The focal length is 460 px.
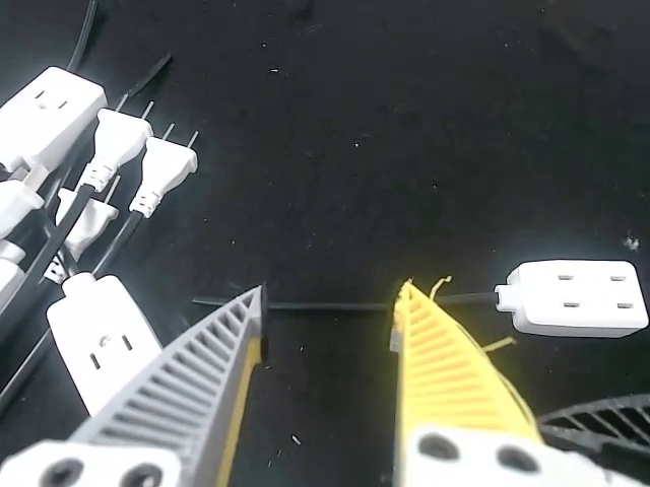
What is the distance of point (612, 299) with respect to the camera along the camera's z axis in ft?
0.623

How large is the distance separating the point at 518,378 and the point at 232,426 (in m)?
0.147

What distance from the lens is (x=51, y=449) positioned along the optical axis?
70 mm

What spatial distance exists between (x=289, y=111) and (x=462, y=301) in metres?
0.139

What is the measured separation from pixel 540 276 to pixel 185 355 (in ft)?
0.527

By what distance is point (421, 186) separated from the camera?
0.243 metres

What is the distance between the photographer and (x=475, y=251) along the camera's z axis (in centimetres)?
22.6

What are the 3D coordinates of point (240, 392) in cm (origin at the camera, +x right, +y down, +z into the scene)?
(-1.6, 3.4, 10.2)

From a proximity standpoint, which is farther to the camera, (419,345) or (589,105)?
(589,105)

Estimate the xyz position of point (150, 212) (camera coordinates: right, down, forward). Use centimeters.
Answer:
(-7.3, -1.1, 20.7)

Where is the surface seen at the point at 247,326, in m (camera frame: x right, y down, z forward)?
(-0.016, 0.021, 0.110)

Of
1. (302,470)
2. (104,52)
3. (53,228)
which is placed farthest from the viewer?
(104,52)

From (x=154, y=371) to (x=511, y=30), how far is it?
1.037ft

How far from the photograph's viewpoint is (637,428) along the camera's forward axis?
0.313ft

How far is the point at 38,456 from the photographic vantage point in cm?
6.9

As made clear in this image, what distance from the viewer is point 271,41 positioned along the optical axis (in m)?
0.289

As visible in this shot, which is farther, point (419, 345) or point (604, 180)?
point (604, 180)

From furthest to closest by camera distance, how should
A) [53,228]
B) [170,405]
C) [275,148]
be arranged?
[275,148], [53,228], [170,405]

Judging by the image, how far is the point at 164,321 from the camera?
0.198 metres

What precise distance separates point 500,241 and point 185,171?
15.8 cm

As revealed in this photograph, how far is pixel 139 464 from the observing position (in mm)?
67

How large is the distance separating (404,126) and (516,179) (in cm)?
6.7

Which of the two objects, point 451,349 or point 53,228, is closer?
point 451,349
